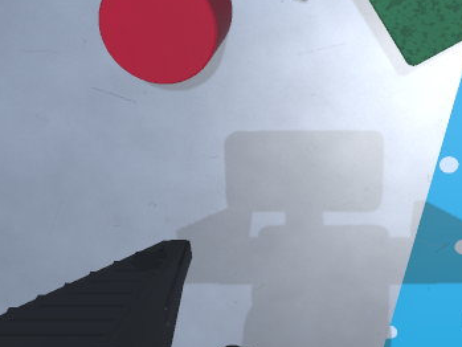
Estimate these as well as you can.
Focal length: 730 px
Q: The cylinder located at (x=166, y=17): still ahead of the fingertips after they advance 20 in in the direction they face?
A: no
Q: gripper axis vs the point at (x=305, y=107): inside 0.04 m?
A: no
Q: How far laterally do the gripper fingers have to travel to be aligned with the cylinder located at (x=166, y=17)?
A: left by 8.0 cm
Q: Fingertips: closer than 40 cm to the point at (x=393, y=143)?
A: yes
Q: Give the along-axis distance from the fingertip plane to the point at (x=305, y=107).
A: 19.9 cm
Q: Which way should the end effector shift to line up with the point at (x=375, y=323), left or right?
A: right
